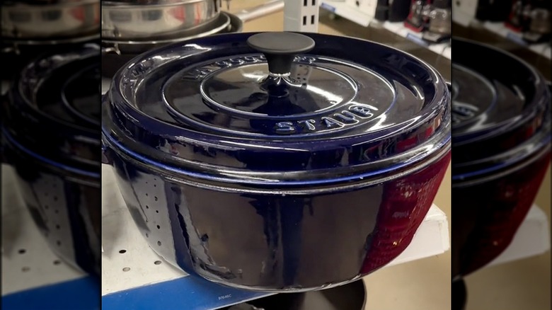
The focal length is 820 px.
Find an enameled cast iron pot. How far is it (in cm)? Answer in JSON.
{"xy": [277, 154], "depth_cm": 60.8}
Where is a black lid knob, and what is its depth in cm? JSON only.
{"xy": [280, 49], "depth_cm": 68.1}
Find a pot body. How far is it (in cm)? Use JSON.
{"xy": [276, 227], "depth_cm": 62.7}
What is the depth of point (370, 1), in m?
0.842
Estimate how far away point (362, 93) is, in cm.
73.5
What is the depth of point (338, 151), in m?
0.613
